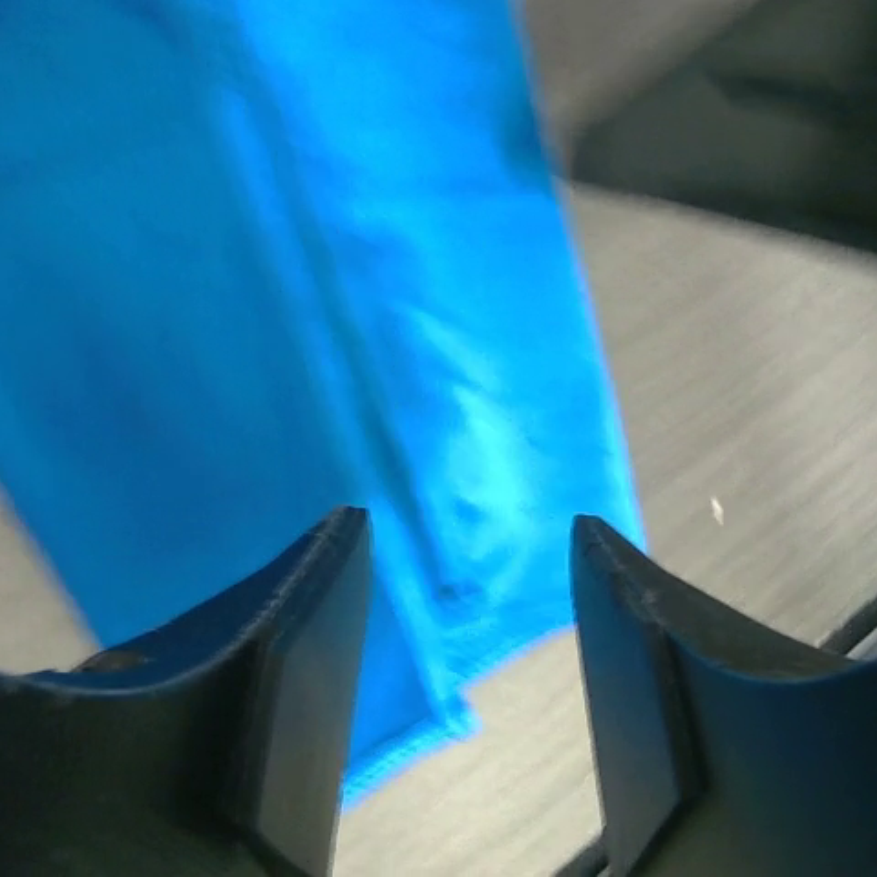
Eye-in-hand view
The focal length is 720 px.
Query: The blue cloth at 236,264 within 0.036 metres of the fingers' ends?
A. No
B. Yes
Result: A
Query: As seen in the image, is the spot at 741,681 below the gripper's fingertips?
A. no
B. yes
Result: B
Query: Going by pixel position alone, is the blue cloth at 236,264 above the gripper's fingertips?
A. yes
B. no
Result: A
